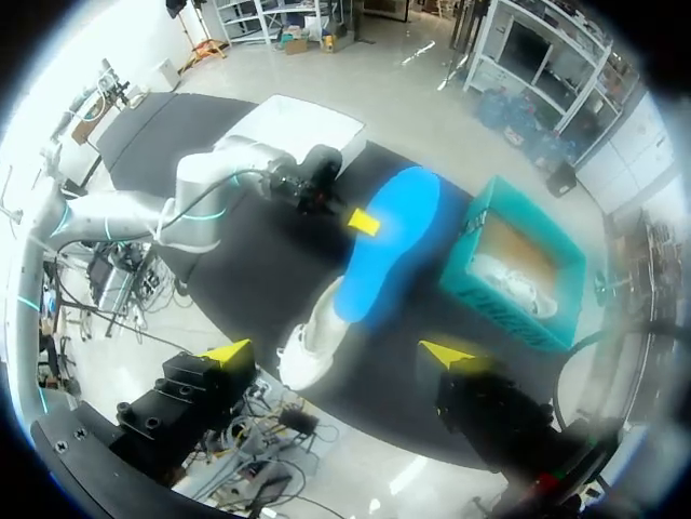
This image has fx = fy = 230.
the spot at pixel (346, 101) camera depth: 1792 millimeters
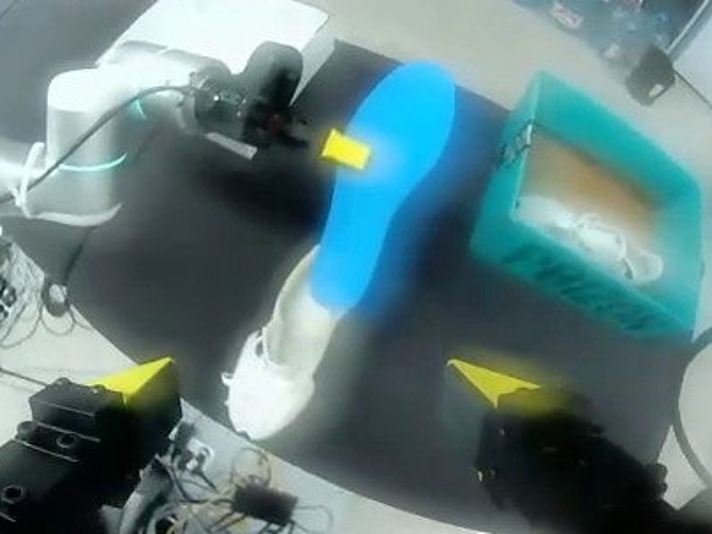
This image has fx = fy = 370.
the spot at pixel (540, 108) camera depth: 561 millimeters
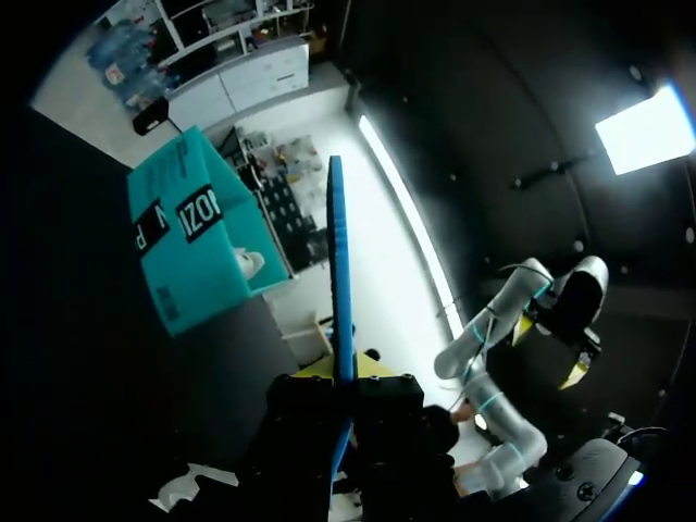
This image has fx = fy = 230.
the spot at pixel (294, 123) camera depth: 3157 millimeters
